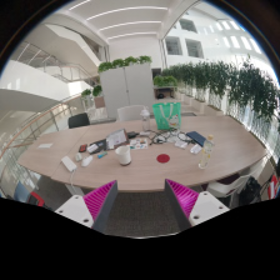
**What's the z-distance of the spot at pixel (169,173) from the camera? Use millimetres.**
I'd estimate 613 millimetres.

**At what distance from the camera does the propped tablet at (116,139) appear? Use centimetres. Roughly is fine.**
Its depth is about 99 centimetres.

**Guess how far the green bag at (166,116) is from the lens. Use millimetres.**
The green bag at (166,116) sits about 992 millimetres away.

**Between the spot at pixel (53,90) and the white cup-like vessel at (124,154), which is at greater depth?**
Probably the spot at pixel (53,90).

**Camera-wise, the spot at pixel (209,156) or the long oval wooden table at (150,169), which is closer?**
The nearer one is the spot at pixel (209,156).

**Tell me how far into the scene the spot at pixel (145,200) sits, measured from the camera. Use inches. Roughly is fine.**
47 inches or so.

